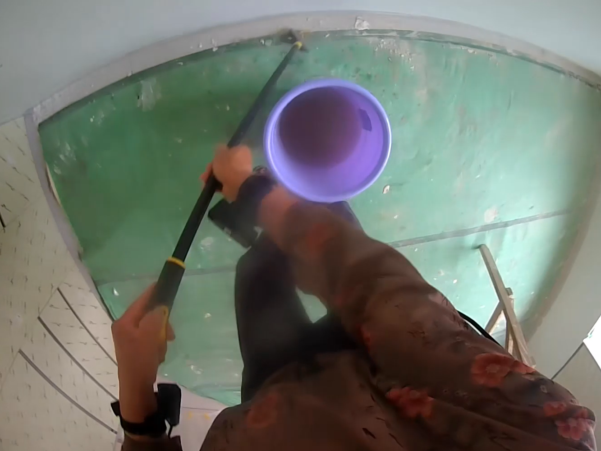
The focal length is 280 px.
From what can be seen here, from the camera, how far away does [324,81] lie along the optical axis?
661mm

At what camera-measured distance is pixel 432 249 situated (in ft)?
4.004

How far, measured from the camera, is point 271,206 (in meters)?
0.348

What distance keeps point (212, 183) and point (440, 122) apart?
0.933 meters

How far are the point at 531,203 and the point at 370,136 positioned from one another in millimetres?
1131

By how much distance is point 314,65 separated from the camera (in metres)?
0.833

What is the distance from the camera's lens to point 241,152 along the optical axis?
0.416 m

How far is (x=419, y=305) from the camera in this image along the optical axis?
21.6cm

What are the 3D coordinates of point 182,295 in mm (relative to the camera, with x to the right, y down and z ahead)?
(-661, 389, 1419)

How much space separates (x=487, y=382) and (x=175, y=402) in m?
0.385

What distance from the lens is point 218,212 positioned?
361 millimetres

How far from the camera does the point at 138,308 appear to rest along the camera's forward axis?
28.6 cm

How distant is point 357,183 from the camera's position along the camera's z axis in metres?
0.824

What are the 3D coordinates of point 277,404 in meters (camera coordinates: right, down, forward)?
(-0.023, 0.169, 0.223)

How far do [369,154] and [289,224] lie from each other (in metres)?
0.555

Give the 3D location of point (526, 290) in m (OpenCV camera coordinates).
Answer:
(1.578, 0.466, 1.423)
